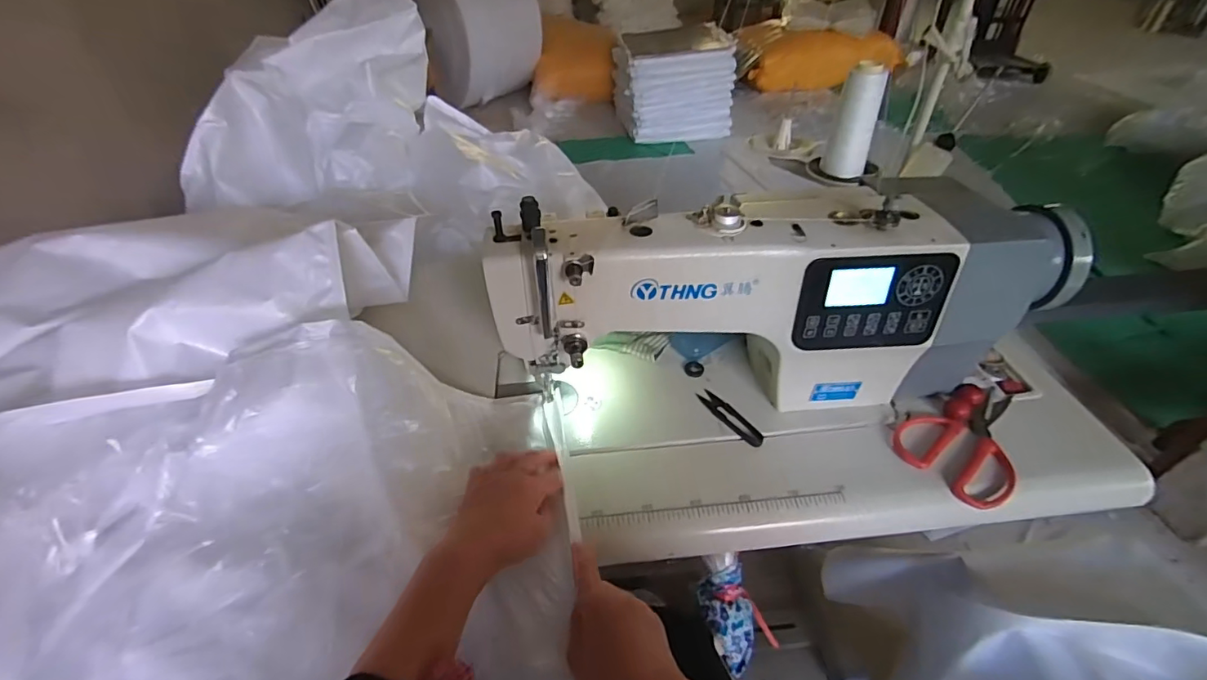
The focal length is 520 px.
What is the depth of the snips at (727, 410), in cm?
62.5
